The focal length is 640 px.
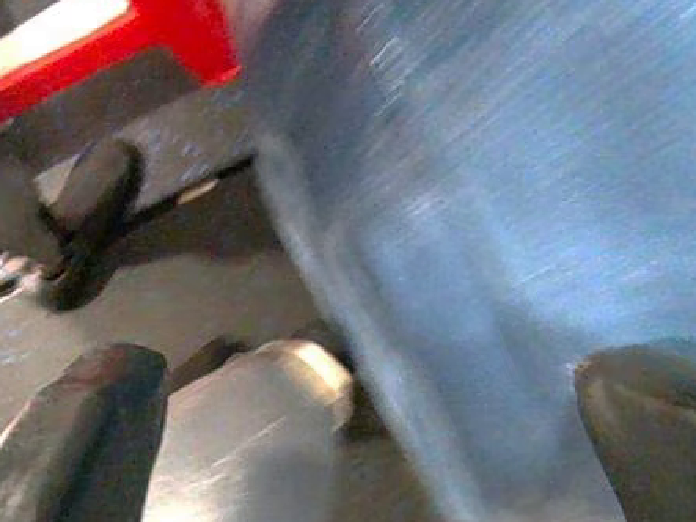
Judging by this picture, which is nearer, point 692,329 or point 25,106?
point 692,329

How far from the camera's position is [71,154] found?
65.6 centimetres

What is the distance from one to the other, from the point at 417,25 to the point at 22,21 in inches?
27.54

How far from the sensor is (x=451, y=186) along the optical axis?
0.508ft

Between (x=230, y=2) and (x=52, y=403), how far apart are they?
0.26m

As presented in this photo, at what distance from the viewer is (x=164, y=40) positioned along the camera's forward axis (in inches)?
22.59

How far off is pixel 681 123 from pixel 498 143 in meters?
0.04

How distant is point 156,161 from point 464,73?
570 millimetres

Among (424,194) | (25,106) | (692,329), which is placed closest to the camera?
(692,329)

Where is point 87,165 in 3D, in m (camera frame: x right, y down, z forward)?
(-0.269, -0.098, 0.642)

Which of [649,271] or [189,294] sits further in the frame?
[189,294]

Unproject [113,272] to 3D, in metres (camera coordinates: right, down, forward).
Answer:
(-0.245, 0.012, 0.650)

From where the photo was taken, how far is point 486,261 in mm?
152

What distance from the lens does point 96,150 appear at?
2.124ft

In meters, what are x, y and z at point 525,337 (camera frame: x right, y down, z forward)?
(0.040, 0.018, 0.149)

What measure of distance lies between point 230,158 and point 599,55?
572 millimetres

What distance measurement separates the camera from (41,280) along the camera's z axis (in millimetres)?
612

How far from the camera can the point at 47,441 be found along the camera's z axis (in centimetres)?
6.4

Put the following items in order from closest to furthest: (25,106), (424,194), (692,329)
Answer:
(692,329) < (424,194) < (25,106)

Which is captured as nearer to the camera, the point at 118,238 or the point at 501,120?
the point at 501,120

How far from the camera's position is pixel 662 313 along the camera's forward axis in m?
0.11

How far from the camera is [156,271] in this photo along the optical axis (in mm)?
646

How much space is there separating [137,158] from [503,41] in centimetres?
59.4
